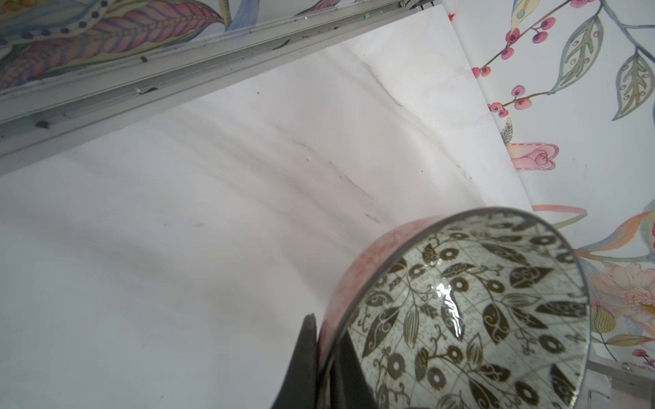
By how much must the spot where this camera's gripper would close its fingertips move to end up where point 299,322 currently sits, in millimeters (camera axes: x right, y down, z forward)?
(-15, 19, 46)

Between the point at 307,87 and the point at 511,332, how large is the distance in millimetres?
181

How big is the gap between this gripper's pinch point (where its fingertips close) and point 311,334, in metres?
0.016

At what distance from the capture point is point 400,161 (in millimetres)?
205

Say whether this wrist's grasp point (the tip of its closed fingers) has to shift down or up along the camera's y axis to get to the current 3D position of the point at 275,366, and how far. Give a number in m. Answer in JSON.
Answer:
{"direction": "down", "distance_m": 0.038}

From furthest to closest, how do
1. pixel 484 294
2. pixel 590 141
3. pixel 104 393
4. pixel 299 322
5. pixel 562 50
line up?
pixel 590 141
pixel 562 50
pixel 299 322
pixel 484 294
pixel 104 393

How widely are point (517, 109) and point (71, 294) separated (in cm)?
47.7

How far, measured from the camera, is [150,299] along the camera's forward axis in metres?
0.106

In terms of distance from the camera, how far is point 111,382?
9.6 centimetres

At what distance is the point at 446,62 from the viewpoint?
271mm

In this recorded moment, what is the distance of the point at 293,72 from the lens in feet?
0.534

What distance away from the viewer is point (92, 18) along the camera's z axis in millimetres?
124

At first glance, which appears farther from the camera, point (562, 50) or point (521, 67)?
point (521, 67)

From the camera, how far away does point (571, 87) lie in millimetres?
286

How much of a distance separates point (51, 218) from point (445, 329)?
192 mm

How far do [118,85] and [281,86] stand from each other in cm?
10.7

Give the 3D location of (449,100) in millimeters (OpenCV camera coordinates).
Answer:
(144, -106, 264)

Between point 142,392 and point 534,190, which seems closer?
point 142,392

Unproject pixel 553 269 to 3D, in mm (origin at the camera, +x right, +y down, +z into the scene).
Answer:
(94, 27, 94)

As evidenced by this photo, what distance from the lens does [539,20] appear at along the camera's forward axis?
27.4 cm

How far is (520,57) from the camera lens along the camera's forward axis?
0.988 ft

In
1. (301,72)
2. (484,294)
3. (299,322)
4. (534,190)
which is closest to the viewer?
(484,294)

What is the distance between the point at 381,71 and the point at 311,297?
18.9 centimetres

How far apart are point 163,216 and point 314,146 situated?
0.098 metres

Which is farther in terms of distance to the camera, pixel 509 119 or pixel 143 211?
pixel 509 119

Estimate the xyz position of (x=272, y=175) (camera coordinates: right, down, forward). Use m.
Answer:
(-0.032, -0.014, 0.144)

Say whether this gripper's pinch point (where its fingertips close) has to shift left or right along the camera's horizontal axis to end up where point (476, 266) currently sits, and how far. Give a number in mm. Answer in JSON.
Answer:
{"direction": "right", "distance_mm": 77}
